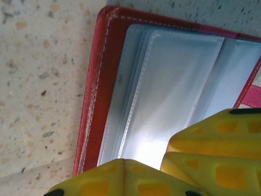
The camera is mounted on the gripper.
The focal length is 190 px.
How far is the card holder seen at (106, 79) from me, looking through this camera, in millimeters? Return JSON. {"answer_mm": 76}
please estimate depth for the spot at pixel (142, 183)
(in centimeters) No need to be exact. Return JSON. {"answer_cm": 7}
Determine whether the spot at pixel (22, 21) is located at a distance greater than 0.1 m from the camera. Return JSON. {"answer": false}
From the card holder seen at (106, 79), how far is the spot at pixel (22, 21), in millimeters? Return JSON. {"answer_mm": 34}
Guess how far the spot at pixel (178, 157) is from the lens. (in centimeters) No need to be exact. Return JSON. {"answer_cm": 8}
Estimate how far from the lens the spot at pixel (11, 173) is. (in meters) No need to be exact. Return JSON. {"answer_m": 0.08}
